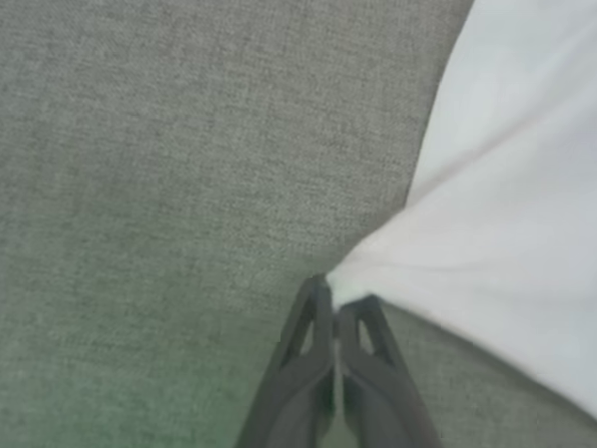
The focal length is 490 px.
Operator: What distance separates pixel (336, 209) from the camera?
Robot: Approximately 5 inches
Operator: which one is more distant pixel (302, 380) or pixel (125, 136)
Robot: Pixel (125, 136)
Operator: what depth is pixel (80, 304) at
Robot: Approximately 4 inches
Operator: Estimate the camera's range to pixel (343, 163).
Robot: Approximately 5 inches
